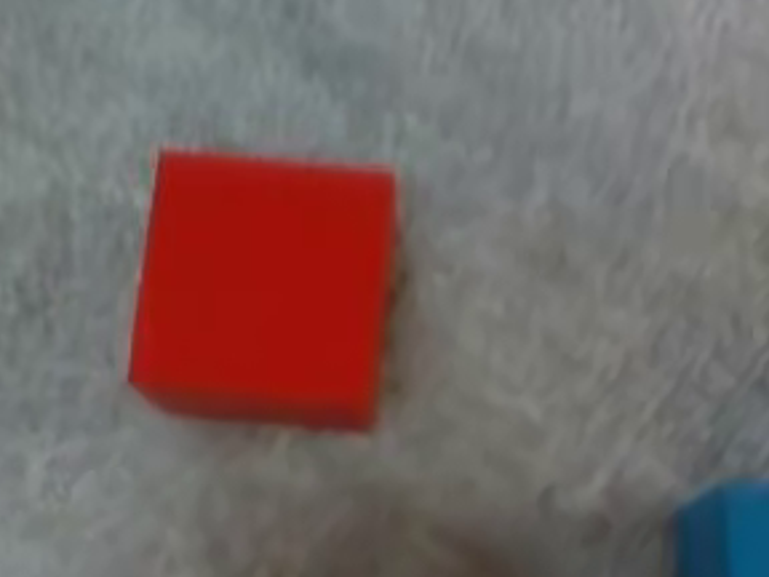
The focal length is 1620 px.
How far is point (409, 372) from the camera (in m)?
0.283
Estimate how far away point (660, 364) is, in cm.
27.8
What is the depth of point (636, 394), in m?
0.278
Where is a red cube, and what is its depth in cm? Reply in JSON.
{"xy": [271, 249], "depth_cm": 25.5}
